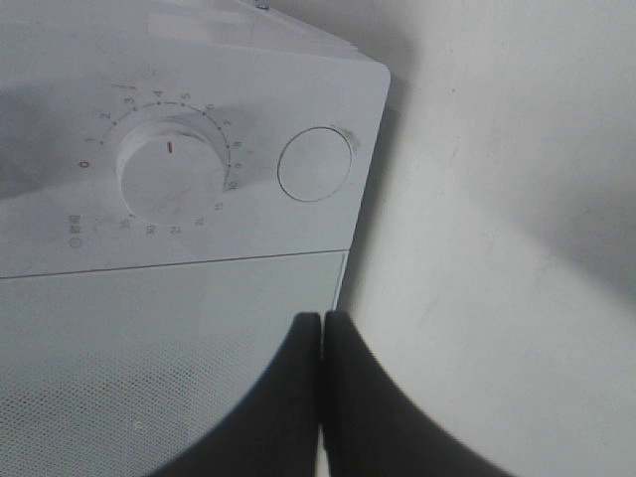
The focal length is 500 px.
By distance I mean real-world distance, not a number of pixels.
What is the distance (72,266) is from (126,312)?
1.28 inches

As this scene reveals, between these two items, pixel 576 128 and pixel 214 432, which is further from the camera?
pixel 576 128

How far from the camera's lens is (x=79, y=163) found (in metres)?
0.179

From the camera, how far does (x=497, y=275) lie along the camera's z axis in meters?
0.184

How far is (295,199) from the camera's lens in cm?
22.3

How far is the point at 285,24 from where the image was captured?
0.896ft

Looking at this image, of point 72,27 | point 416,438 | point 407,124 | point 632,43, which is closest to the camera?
point 416,438

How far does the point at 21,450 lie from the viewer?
0.228m

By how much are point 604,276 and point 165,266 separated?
16.4 cm

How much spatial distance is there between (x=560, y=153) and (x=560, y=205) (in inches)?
0.65

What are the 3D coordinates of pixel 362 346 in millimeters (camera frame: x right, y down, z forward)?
(9, 25, 99)

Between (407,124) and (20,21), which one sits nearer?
(20,21)

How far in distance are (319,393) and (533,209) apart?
10.7 centimetres

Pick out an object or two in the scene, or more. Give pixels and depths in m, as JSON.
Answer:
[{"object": "round button", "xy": [315, 164], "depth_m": 0.219}]

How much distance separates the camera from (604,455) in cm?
14.8

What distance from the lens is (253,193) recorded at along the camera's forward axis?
0.698 feet

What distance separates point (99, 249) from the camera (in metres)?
0.197

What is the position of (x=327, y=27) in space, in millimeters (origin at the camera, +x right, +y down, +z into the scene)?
(6, -117, 303)
